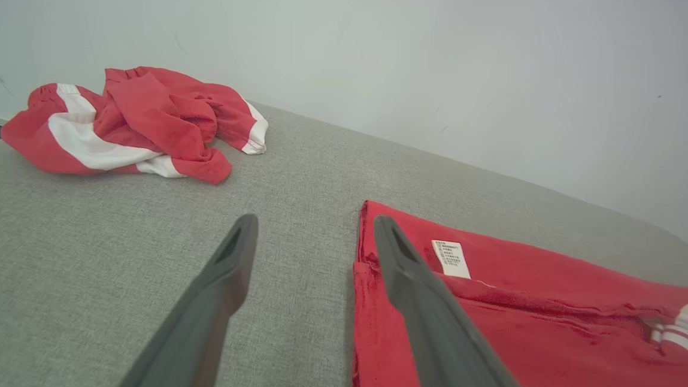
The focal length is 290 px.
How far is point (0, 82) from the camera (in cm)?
64.7
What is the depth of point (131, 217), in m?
0.209
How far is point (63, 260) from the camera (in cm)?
17.7
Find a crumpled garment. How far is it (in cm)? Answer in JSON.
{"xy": [131, 118], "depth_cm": 22.6}
